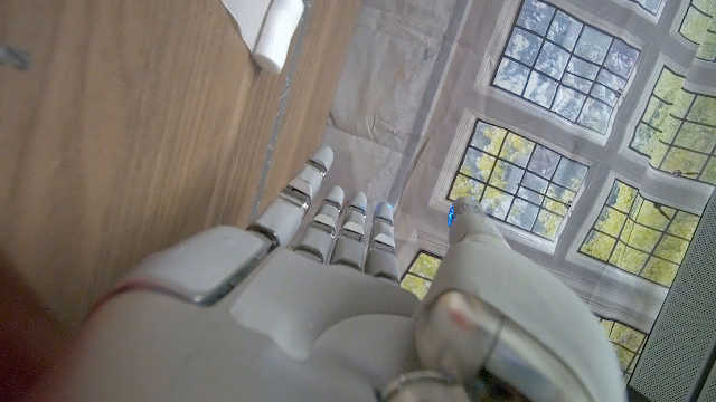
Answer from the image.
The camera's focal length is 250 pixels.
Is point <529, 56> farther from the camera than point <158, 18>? Yes
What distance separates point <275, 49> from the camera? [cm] 19.0 centimeters
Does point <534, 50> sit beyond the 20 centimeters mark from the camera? Yes
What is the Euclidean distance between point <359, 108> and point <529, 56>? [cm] 35.4 centimeters
